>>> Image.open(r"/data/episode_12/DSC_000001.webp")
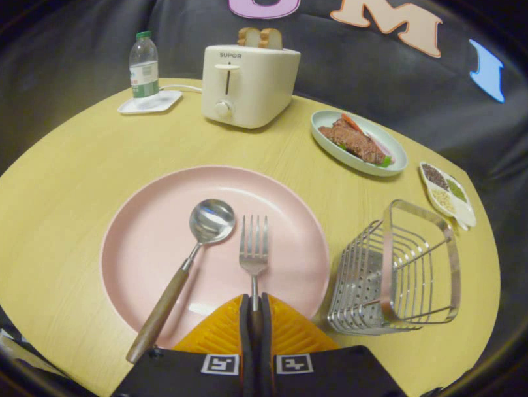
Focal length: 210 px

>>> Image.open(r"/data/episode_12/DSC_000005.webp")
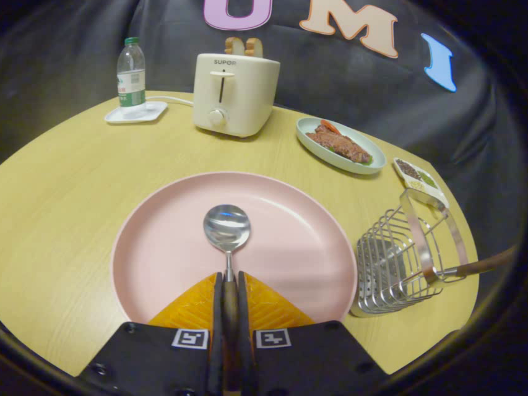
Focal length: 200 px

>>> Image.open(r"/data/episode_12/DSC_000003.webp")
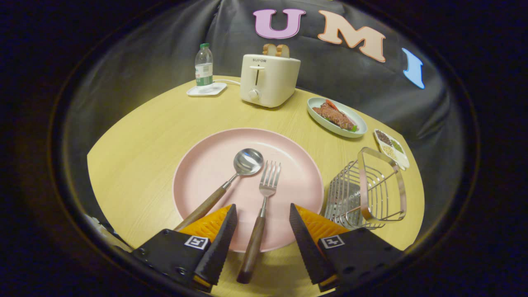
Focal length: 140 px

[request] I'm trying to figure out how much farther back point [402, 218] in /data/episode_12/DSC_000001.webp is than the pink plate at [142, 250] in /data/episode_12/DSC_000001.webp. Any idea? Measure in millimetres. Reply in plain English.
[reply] The distance from the camera to point [402, 218] in /data/episode_12/DSC_000001.webp minus the distance to the pink plate at [142, 250] in /data/episode_12/DSC_000001.webp comes out to 89mm.
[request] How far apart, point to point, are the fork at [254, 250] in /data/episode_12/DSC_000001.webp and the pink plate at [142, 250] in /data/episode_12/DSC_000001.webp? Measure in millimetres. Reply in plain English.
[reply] The distance of the fork at [254, 250] in /data/episode_12/DSC_000001.webp from the pink plate at [142, 250] in /data/episode_12/DSC_000001.webp is about 114mm.
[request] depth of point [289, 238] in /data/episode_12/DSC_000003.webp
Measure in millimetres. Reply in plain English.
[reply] The distance between the lens and point [289, 238] in /data/episode_12/DSC_000003.webp is 132mm.
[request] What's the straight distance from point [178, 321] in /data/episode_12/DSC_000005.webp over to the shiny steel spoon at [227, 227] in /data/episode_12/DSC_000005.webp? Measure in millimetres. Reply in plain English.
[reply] From point [178, 321] in /data/episode_12/DSC_000005.webp to the shiny steel spoon at [227, 227] in /data/episode_12/DSC_000005.webp it is 118mm.
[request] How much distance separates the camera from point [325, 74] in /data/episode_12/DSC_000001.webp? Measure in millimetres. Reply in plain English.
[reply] Point [325, 74] in /data/episode_12/DSC_000001.webp appears at a camera distance of 513mm.
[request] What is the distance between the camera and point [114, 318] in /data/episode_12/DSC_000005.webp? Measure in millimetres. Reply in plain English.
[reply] The scene depth at point [114, 318] in /data/episode_12/DSC_000005.webp is 102mm.
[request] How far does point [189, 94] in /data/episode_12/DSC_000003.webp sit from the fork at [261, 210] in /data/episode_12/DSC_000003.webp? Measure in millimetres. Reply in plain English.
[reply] The estimated distance from point [189, 94] in /data/episode_12/DSC_000003.webp to the fork at [261, 210] in /data/episode_12/DSC_000003.webp is 498mm.
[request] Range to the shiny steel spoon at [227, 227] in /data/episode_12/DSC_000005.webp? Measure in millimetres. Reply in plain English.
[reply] From the lens, the shiny steel spoon at [227, 227] in /data/episode_12/DSC_000005.webp is about 186mm away.
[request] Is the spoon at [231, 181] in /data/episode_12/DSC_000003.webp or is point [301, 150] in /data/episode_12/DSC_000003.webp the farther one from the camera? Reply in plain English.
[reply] Ranking the spoon at [231, 181] in /data/episode_12/DSC_000003.webp and point [301, 150] in /data/episode_12/DSC_000003.webp by depth, the farther comes out as point [301, 150] in /data/episode_12/DSC_000003.webp.
